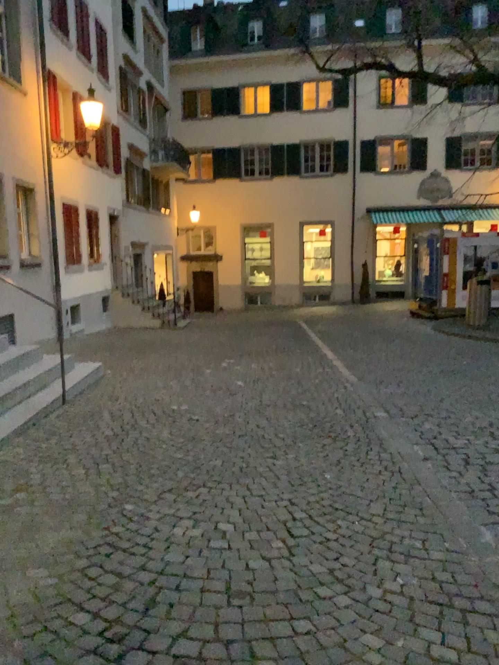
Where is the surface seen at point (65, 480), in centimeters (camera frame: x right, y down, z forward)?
(-123, 104, 370)

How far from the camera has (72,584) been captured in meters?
2.46

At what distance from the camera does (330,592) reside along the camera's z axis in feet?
8.22

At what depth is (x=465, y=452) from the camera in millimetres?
4422

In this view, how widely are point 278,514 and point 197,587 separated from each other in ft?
2.99

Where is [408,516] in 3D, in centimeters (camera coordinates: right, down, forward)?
(96, 116, 334)

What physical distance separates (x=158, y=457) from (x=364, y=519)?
1680mm

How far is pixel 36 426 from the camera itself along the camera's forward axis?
4.84 m

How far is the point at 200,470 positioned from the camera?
3992 mm

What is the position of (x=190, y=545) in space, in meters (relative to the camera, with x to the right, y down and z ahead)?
(-0.30, 1.14, 2.86)

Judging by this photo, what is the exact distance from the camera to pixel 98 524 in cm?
306

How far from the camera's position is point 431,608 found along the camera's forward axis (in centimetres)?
244

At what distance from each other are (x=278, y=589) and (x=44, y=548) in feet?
3.93

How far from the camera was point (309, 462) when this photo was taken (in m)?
4.22

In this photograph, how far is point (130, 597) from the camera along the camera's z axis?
2.38m
